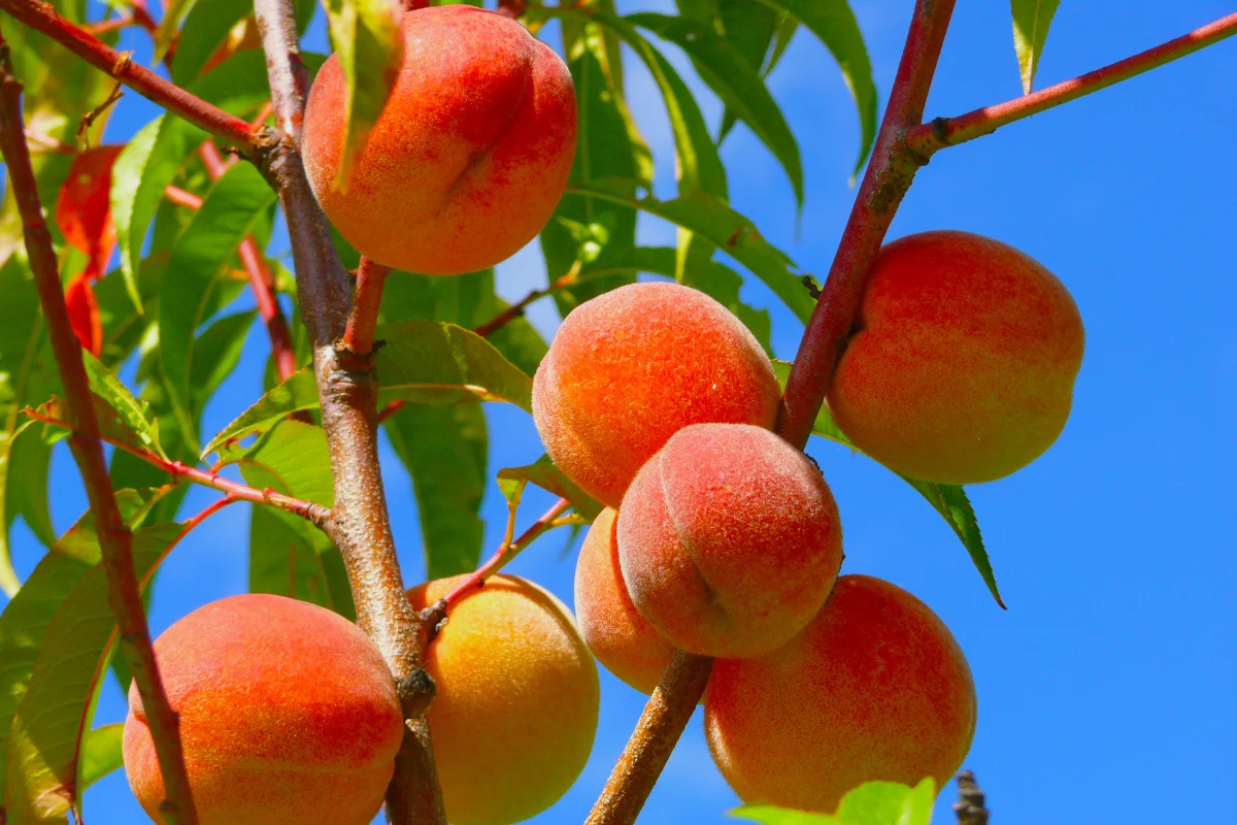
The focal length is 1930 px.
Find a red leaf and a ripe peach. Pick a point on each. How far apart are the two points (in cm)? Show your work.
Red leaf: at (89, 206), depth ≈ 73.7 cm
Ripe peach: at (843, 701), depth ≈ 43.0 cm
Difference across the image ≈ 29.0 cm
Depth difference = 73.7 - 43.0 = 30.7 cm
Straight-line distance = sqrt(difference across the image^2 + depth difference^2) = sqrt(29.0^2 + 30.7^2) = 42.2 cm
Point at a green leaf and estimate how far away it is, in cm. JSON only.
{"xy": [403, 377], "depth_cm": 55.3}
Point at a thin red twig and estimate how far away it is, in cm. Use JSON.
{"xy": [210, 477], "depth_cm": 54.6}
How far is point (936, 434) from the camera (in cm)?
43.7
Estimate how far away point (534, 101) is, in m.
0.456
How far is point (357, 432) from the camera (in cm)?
51.0
